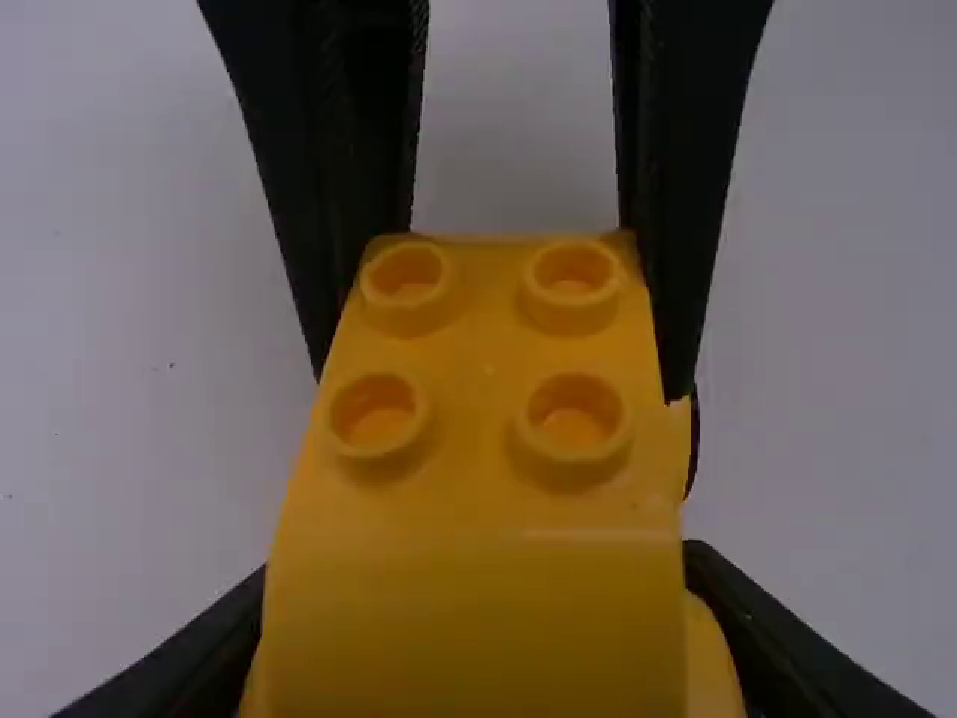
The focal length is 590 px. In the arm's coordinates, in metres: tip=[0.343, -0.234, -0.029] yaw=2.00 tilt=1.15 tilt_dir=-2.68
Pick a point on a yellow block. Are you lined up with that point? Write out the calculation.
Yellow block: pixel (476, 560)
Spot straight below the gripper: (494, 576)
Offset right in the picture ≈ 0.002 m
Offset up in the picture ≈ -0.015 m (measured in the arm's xy plane; from this camera angle, the point appears above the landing spot)
Picture right, in the arm's axes = (cos(yaw), sin(yaw)) = (cos(2.00), sin(2.00)) = (-0.416, 0.909)
Picture up, in the arm's axes = (-sin(yaw), cos(yaw)) = (-0.909, -0.416)
Move = offset right * picture right + offset up * picture up = 0.002 * (-0.416, 0.909) + (-0.015) * (-0.909, -0.416) = (0.013, 0.008) m
Goal = tip + move = (0.343, -0.234) + (0.013, 0.008) = (0.356, -0.226) m
Length of the move = sqrt(0.013^2 + 0.008^2) = 0.015 m
Lined up (within 0.02 m)? 0.015 < 0.02, so yes
